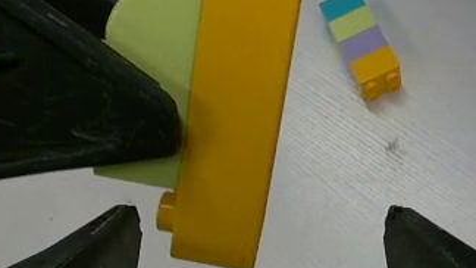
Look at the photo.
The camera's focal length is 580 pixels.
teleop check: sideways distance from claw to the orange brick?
0.5 cm left

